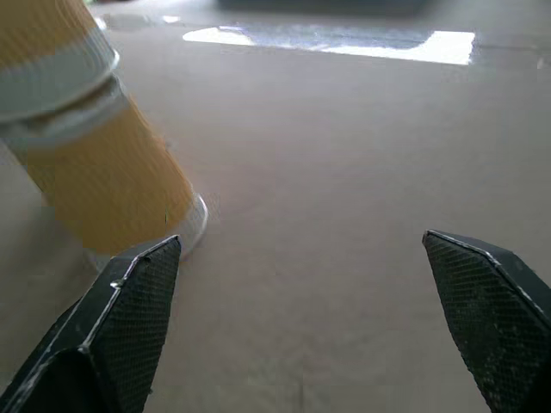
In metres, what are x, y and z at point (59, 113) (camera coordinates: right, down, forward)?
(-0.086, -0.038, 0.137)

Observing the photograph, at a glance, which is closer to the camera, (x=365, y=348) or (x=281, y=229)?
(x=365, y=348)

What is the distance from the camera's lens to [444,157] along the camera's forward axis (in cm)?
20.8

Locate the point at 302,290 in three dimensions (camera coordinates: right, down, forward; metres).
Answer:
(0.015, 0.040, 0.164)

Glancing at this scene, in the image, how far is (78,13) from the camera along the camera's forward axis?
13.2 centimetres

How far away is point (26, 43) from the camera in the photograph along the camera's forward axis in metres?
0.121

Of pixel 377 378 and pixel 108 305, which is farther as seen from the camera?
pixel 377 378

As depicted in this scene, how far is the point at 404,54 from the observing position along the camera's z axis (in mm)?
309

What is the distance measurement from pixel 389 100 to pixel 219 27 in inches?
11.99

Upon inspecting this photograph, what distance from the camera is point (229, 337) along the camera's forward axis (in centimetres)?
15.3

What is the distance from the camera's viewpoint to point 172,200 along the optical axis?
0.607 feet

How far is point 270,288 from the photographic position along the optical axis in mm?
168

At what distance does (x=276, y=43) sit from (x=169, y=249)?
13.96 inches

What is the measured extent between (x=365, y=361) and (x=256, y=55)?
0.337m

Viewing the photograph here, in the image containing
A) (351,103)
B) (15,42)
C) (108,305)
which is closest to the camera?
(108,305)

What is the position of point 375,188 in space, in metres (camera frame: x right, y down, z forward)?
(0.063, -0.012, 0.203)

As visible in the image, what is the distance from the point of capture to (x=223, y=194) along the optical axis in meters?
0.228

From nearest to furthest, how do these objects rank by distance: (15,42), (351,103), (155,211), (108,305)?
(108,305), (15,42), (155,211), (351,103)

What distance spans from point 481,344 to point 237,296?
4.53 inches

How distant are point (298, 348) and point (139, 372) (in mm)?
87

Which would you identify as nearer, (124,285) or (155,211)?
(124,285)

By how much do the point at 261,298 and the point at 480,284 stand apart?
0.108 metres

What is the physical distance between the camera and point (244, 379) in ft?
0.452
